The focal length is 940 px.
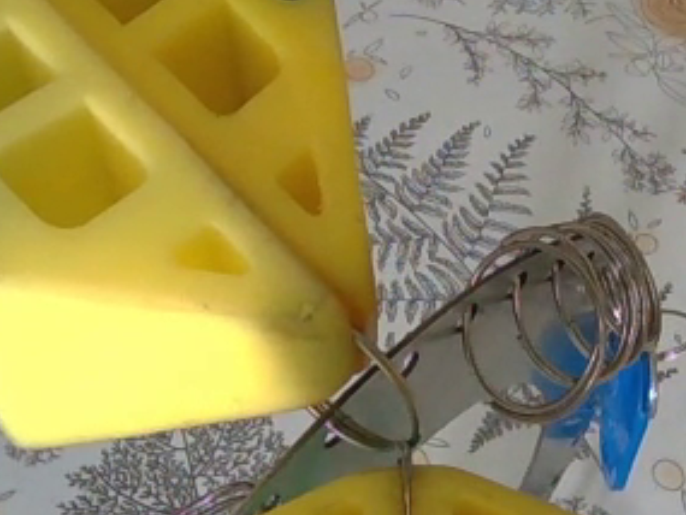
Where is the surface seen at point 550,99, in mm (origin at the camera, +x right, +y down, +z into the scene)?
(73, -56, 325)

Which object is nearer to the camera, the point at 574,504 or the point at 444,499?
the point at 444,499

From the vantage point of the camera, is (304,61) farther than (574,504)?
No

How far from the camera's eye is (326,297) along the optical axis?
0.09 m

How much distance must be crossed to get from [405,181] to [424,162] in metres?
0.01

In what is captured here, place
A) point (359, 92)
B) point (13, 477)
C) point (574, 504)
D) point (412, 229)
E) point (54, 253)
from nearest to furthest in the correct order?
point (54, 253) < point (574, 504) < point (13, 477) < point (412, 229) < point (359, 92)

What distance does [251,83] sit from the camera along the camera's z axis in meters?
0.10

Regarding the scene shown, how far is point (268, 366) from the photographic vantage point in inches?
3.43

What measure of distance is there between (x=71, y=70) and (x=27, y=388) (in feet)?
0.10

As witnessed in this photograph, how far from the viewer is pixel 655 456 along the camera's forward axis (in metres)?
0.25

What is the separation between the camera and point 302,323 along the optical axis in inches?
3.32

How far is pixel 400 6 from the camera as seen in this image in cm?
36.6

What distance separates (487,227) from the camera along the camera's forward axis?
0.30 metres

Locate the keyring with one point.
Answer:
[545, 306]

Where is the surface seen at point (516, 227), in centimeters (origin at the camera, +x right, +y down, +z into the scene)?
(5.5, -1.0, 29.5)

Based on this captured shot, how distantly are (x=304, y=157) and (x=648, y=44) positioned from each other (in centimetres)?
27.9

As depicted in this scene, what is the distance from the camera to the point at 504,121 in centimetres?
32.2

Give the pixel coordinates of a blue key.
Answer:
(605, 412)

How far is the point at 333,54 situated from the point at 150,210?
0.03m
